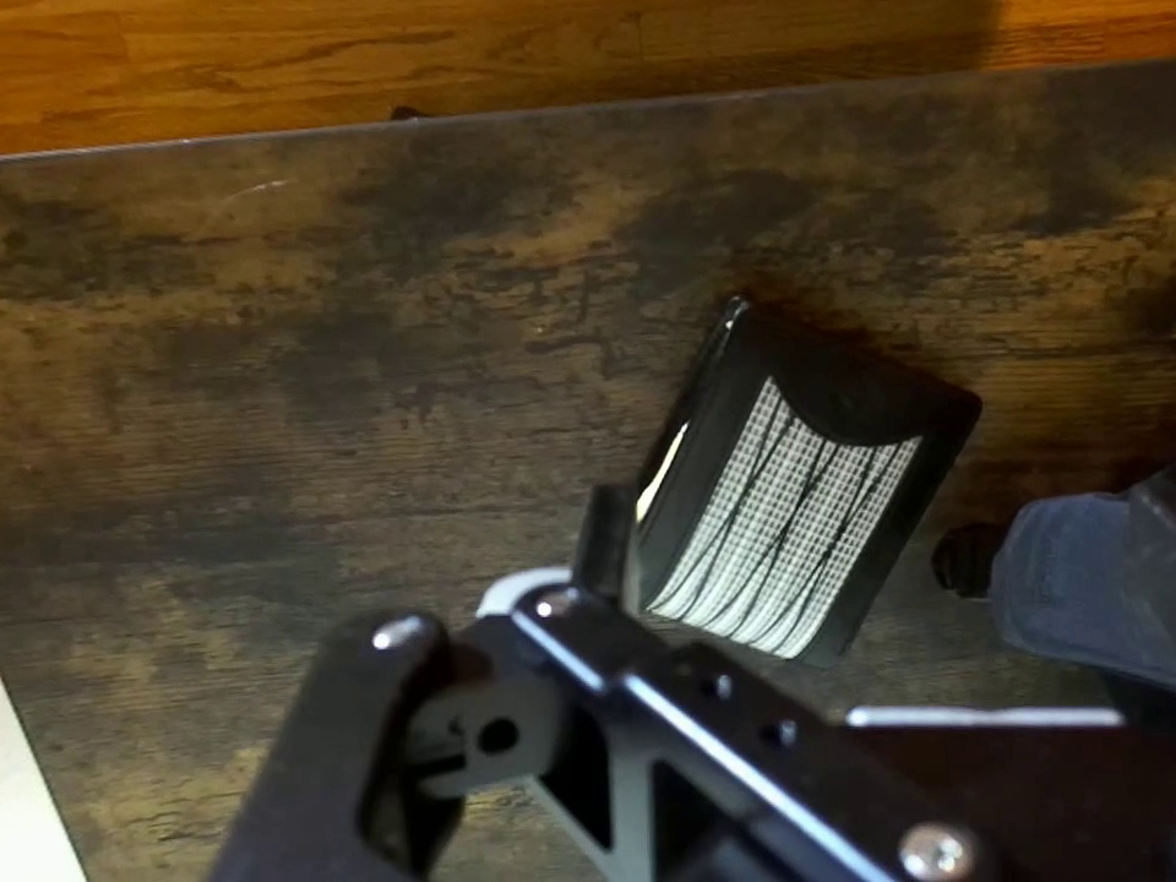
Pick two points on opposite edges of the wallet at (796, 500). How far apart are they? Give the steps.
Physical size ≈ 9.1 cm
Edges: (663, 434), (900, 551)
Size in the image = sqrt((900 - 663)^2 + (551 - 434)^2) = 264 px
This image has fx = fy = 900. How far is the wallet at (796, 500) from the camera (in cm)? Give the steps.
Distance from the camera = focal length * physical size / size in the image = 900 * 9.1 / 264 = 31.0 cm
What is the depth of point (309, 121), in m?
1.01
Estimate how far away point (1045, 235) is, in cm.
28.8
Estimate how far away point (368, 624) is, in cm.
10.7
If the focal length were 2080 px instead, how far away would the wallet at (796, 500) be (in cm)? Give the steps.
Distance from the camera = focal length * physical size / size in the image = 2080 * 9.1 / 264 = 71.7 cm
